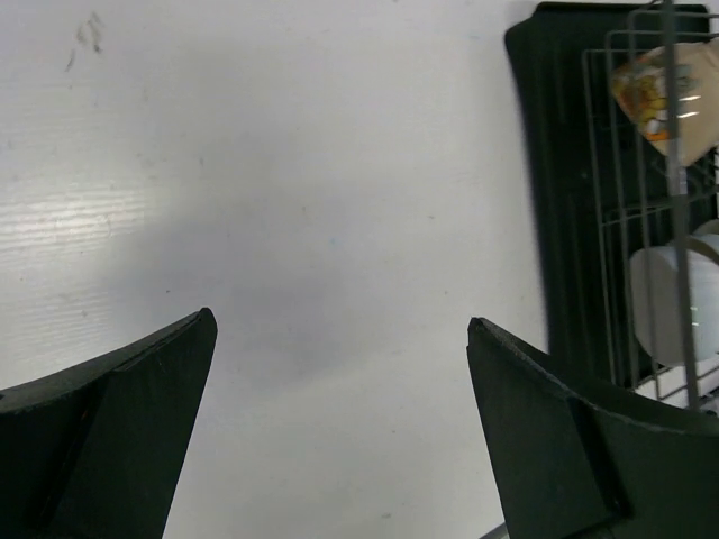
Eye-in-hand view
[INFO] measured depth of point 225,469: 348 mm
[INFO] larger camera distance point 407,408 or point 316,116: Point 407,408
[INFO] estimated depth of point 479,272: 448 mm
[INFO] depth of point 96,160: 293 mm
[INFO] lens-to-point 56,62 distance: 279 mm
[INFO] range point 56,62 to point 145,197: 97 mm
